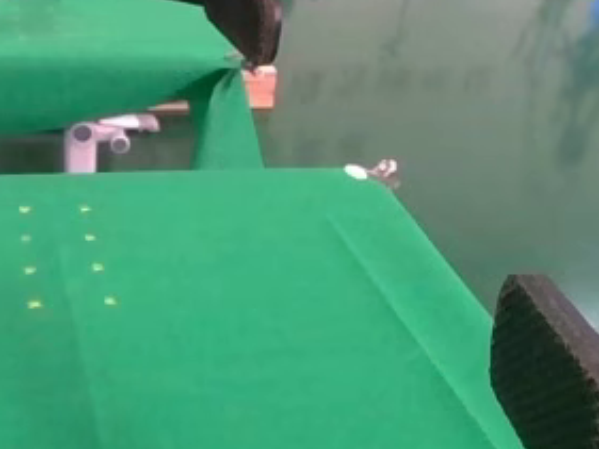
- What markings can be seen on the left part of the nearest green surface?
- Two columns of small yellow marks
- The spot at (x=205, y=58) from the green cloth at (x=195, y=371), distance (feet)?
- 2.5 ft
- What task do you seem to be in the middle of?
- It isn't clear, as your gripper is open over a green-covered surface and holding nothing.
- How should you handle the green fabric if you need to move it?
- Grip it gently by an edge and move slowly so it doesn't bunch up or snag.
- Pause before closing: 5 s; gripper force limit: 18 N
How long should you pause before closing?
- 5 s
